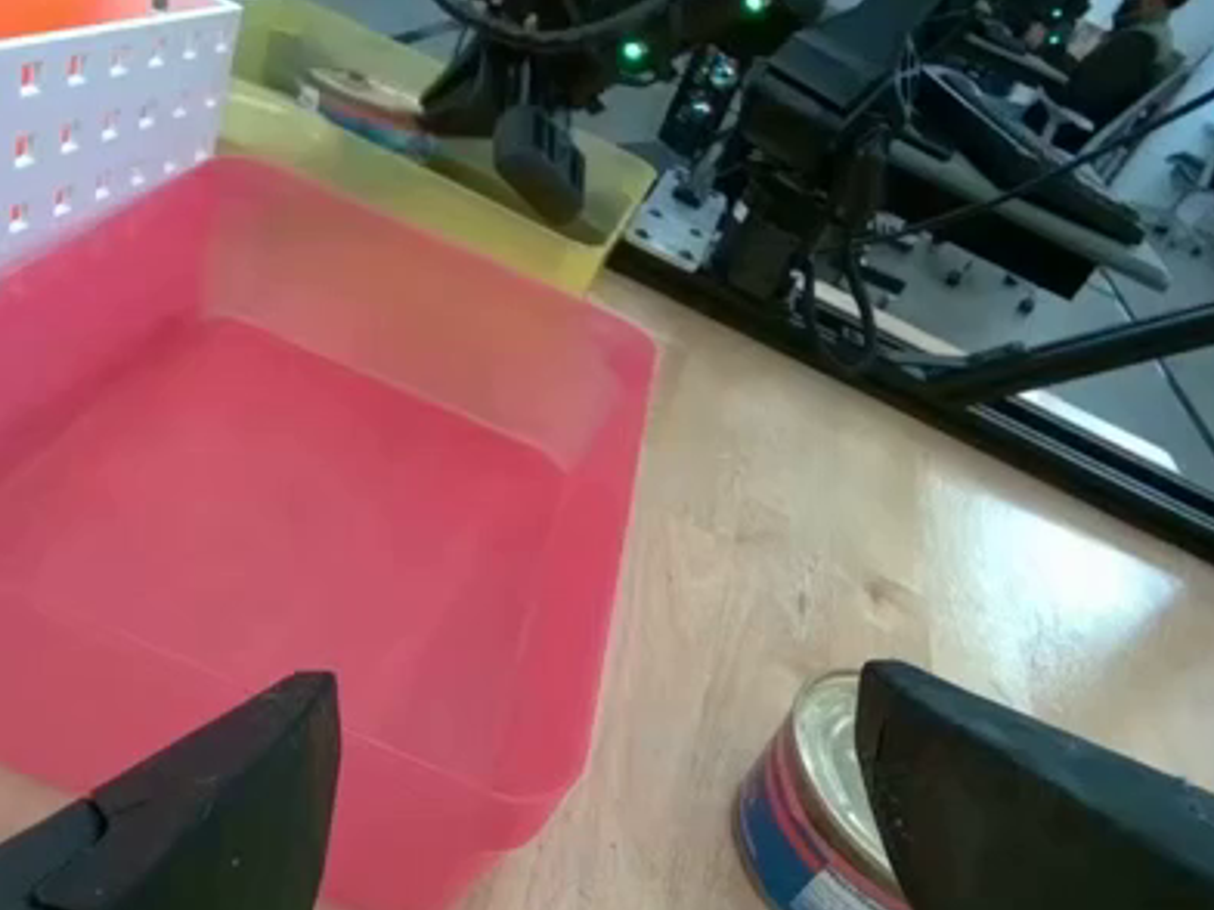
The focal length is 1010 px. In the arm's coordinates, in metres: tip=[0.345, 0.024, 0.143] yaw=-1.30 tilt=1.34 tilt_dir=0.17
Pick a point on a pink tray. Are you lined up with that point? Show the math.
Pink tray: at (240, 462)
Going straight down, the gripper lands: below the image
Error right in the image ≈ -0.057 m
Error up in the image ≈ 0.229 m
Image right, in the arm's axes = (cos(yaw), sin(yaw)) = (cos(-1.30), sin(-1.30)) = (0.267, -0.964)
Image up, in the arm's axes = (-sin(yaw), cos(yaw)) = (0.964, 0.267)
Move = error right · image right + error up · image up = -0.057 · (0.267, -0.964) + 0.229 · (0.964, 0.267) = (0.206, 0.116) m
New position = tip + move = (0.345, 0.024) + (0.206, 0.116) = (0.551, 0.140) m
Distance to move = √(0.206² + 0.116²) = 0.236 m
Lined up (within 0.02 m)? 0.236 ≥ 0.02, so no
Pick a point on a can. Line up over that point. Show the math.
Can: at (806, 824)
Going straight down, the gripper lands: below the image
Error right in the image ≈ 0.120 m
Error up in the image ≈ 0.099 m
Image right, in the arm's axes = (cos(yaw), sin(yaw)) = (cos(-1.30), sin(-1.30)) = (0.267, -0.964)
Image up, in the arm's axes = (-sin(yaw), cos(yaw)) = (0.964, 0.267)
Move = error right · image right + error up · image up = 0.120 · (0.267, -0.964) + 0.099 · (0.964, 0.267) = (0.127, -0.089) m
New position = tip + move = (0.345, 0.024) + (0.127, -0.089) = (0.472, -0.065) m
Distance to move = √(0.127² + (-0.089)²) = 0.155 m
Already lined up (within 0.02 m)? 0.155 ≥ 0.02, so no
